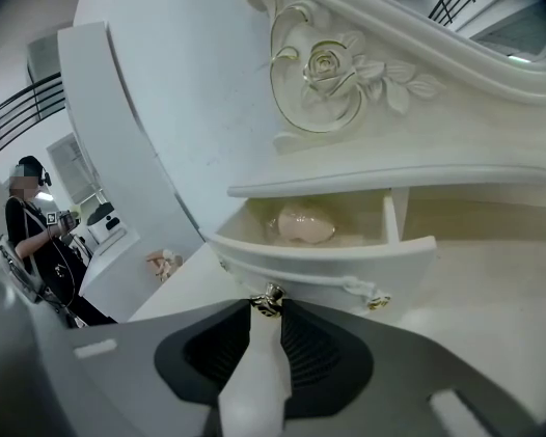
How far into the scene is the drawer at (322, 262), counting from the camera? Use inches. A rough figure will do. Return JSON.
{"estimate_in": 4}
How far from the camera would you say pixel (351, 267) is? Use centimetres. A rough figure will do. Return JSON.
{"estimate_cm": 7}
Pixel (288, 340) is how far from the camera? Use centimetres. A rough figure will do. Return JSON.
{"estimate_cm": 9}
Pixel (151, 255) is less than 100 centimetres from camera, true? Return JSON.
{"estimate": true}
